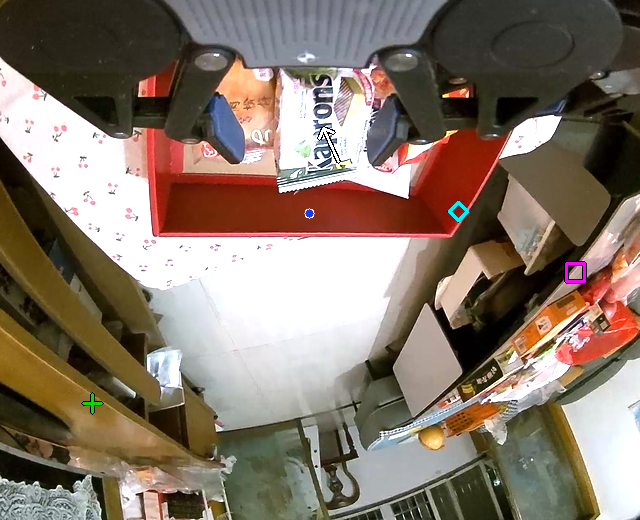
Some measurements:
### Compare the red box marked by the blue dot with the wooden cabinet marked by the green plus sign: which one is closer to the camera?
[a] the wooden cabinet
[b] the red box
[b]

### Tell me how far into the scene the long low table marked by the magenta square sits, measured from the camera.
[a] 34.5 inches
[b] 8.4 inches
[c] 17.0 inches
[c]

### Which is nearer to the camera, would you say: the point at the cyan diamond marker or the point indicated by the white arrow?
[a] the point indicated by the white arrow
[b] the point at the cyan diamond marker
[a]

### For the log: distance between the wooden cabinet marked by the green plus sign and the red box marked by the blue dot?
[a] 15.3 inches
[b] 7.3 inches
[a]

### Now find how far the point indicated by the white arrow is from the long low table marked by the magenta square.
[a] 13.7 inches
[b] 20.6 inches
[b]

